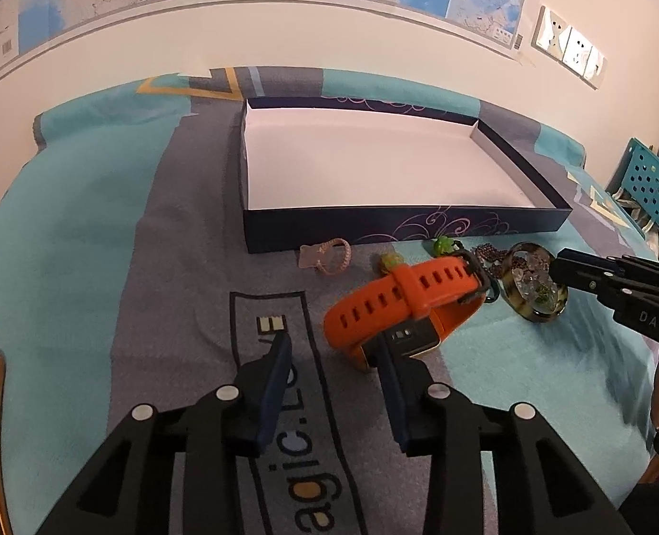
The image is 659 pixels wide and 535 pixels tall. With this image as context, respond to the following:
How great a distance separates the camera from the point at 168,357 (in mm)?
119

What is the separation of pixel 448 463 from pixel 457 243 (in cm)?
16.2

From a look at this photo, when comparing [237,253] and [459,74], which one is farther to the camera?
[459,74]

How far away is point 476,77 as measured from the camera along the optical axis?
0.347m

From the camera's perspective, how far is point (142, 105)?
276mm

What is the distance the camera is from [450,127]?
32.3cm

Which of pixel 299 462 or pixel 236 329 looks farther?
pixel 236 329

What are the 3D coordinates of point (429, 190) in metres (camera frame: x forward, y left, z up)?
(0.233, -0.085, 0.066)

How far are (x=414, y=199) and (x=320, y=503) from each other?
0.212 metres

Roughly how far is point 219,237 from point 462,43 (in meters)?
0.426

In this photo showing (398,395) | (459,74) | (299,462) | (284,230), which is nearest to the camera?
(398,395)

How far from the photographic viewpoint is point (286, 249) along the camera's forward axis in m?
0.170

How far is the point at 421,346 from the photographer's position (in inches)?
5.28

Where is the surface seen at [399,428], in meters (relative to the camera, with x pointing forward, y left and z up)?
(0.071, -0.019, -0.045)

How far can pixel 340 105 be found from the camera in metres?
0.280

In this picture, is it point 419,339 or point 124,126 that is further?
point 124,126

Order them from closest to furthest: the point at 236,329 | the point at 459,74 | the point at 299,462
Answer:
the point at 299,462 < the point at 236,329 < the point at 459,74

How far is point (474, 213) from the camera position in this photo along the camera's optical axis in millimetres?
181

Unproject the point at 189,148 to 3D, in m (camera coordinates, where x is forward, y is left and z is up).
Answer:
(0.229, 0.128, 0.107)

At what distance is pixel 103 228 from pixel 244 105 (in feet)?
0.551

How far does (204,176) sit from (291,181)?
6.9 cm

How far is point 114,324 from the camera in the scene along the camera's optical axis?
0.122m
